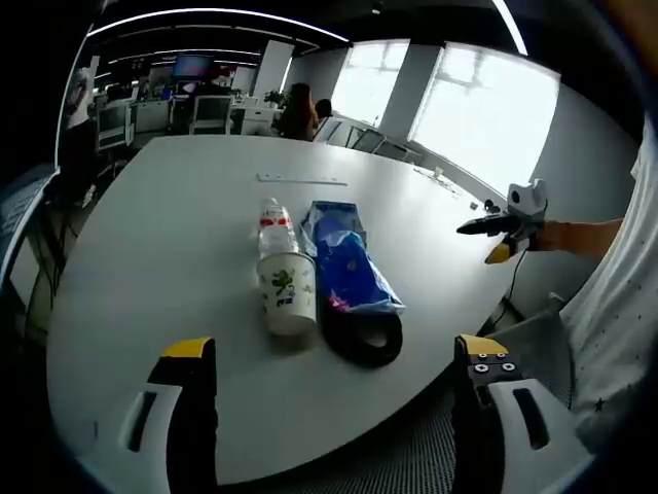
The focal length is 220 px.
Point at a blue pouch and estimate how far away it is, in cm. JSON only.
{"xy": [353, 283], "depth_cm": 27.7}
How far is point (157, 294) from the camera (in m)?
0.20
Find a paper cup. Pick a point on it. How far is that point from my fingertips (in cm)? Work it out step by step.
Where the fingertips would meet: pixel (330, 328), depth ≈ 12.4 cm
Paper cup: pixel (286, 275), depth ≈ 22.9 cm
Forward = object depth - fingertip depth = 22.9 - 12.4 = 10.5 cm
Right of the fingertips ≈ -5.0 cm
Down from the fingertips ≈ -1.8 cm
Distance = √(forward² + right² + down²) = √(10.5² + (-5.0)² + (-1.8)²) = 11.8 cm
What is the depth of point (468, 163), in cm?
210.8
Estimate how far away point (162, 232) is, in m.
0.28
